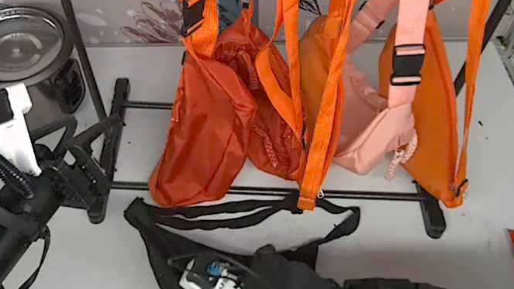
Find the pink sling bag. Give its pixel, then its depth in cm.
(379, 136), 85.7 cm
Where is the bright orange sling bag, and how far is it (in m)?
(443, 108), 0.895 m
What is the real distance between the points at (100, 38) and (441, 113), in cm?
74.2
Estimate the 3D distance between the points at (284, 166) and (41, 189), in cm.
49.3
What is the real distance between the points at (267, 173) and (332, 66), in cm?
28.8
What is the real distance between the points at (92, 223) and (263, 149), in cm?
31.9
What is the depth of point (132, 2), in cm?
120.3
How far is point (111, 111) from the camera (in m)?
1.11
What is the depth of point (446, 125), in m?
0.89
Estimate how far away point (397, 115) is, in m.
0.84
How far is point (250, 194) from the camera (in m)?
0.98
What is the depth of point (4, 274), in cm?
51.8
